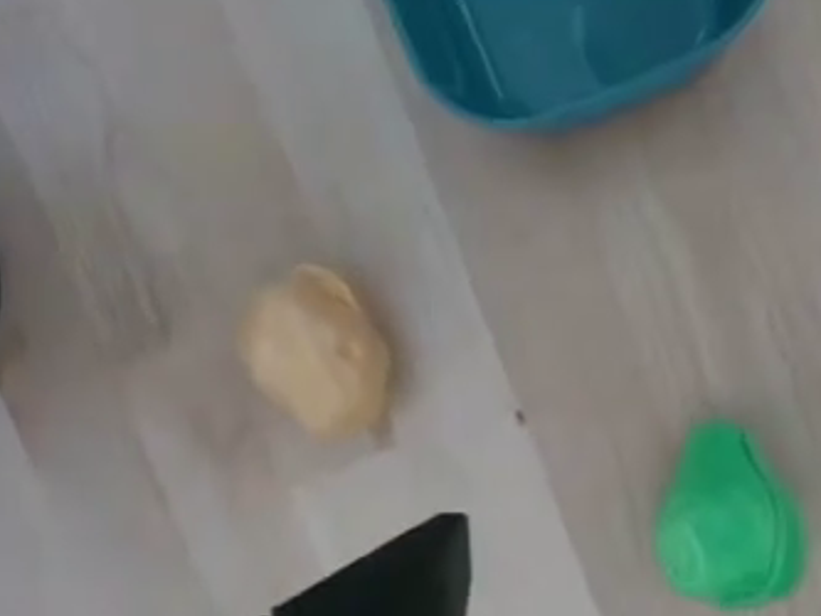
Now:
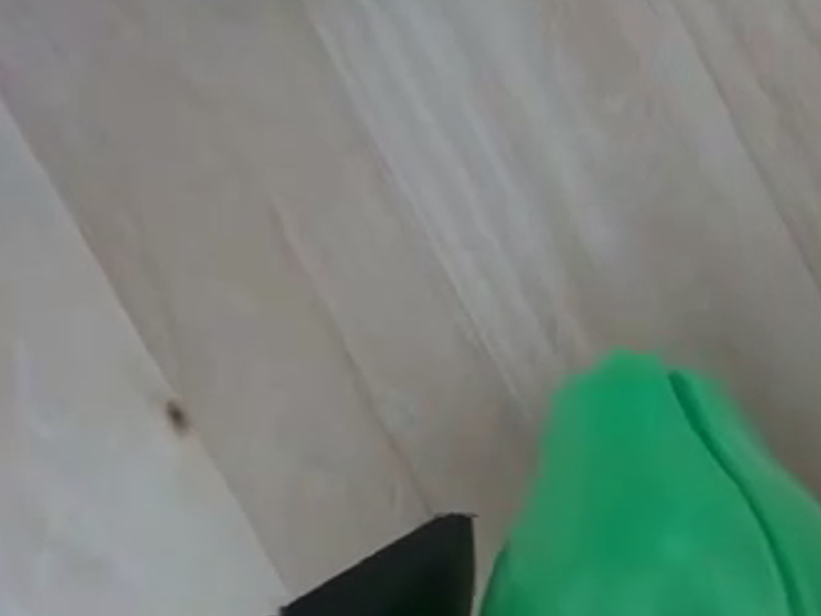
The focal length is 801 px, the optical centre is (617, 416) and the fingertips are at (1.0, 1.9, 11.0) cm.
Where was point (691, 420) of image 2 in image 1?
[747, 462]
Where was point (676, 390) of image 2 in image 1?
[742, 448]
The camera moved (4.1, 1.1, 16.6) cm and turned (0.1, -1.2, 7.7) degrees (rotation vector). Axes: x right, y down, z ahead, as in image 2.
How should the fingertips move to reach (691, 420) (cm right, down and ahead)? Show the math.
In image 1: (747, 462)
Lens distortion: small
Without the rotation = (747, 462) rotated by (-0.1, 1.2, -7.7) degrees = (769, 445)
Disparity in x = 769 - 691 = 78 px
Pixels from centre = 769 - 617 = 152 px
Depth = (focal length * move right - pixels from centre * move ahead) / disparity = (801 * 4.1 - 152 * 16.6) / 78 = (3284.1 - 2523.2) / 78 = 760.9 / 78 = 9.8 cm
Right of the camera = (x - centre x) * depth / focal length = (691 - 617) * 9.8 / 801 = 0.9 cm
Down from the camera = (y - centre y) * depth / focal length = (420 - 416) * 9.8 / 801 = 0.0 cm
Offset = (right, down, depth) - fingertips = (0.9, 0.0, 9.8) - (1.0, 1.9, 11.0) = (-0.1, -1.9, -1.2) cm
Between the fingers? no
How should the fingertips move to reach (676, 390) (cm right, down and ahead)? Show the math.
In image 1: (742, 448)
Lens distortion: small
Without the rotation = (742, 448) rotated by (-0.1, 1.2, -7.7) degrees = (762, 431)
Disparity in x = 762 - 676 = 86 px
Pixels from centre = 762 - 617 = 145 px
Depth = (focal length * move right - pixels from centre * move ahead) / disparity = (801 * 4.1 - 145 * 16.6) / 86 = (3284.1 - 2407) / 86 = 877.1 / 86 = 10.2 cm
Right of the camera = (x - centre x) * depth / focal length = (676 - 617) * 10.2 / 801 = 0.8 cm
Down from the camera = (y - centre y) * depth / focal length = (390 - 416) * 10.2 / 801 = -0.3 cm
Offset = (right, down, depth) - fingertips = (0.8, -0.3, 10.2) - (1.0, 1.9, 11.0) = (-0.2, -2.2, -0.8) cm
Between the fingers? no
